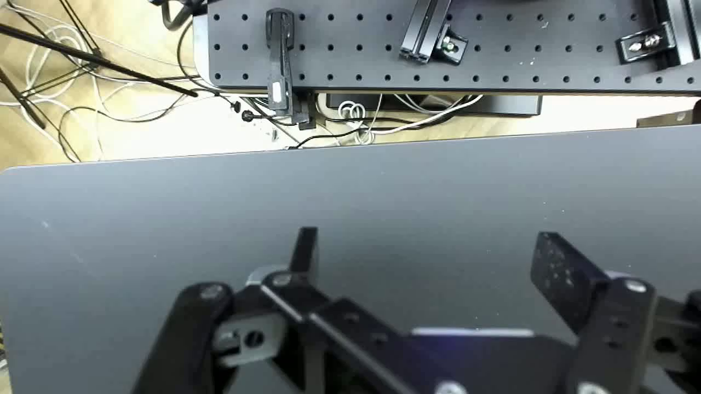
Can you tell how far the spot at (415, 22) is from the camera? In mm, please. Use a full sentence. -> Looking through the camera, the spot at (415, 22) is about 455 mm away.
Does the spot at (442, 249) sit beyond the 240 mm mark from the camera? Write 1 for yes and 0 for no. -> 1
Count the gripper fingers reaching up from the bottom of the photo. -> There are two gripper fingers.
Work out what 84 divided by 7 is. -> 12
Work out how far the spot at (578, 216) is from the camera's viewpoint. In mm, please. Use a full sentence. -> From the lens, the spot at (578, 216) is about 437 mm away.
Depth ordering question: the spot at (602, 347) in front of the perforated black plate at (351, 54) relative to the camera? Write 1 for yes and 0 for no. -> 1
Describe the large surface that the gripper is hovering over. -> It is a smooth, plain grey surface with a straight far edge and a rounded corner.
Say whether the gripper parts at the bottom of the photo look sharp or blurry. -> The gripper parts nearest the camera look somewhat blurry.
